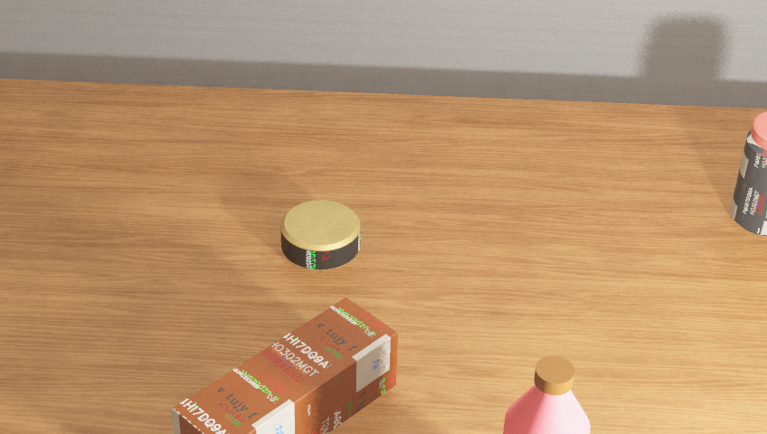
camera range to the spot at pixel 352,368: 4 feet.
distance the spot at pixel 352,368 to the spot at pixel 373,237: 1 foot.
farther from camera (the spot at pixel 310,355 vs the spot at pixel 748,208): The spot at pixel 748,208.
distance from camera to the can at pixel 320,235: 5 feet.
the spot at pixel 45,99 distance to camera: 5 feet.
the spot at pixel 195,295 distance from viewpoint: 5 feet.
distance camera to the spot at pixel 373,237: 5 feet.
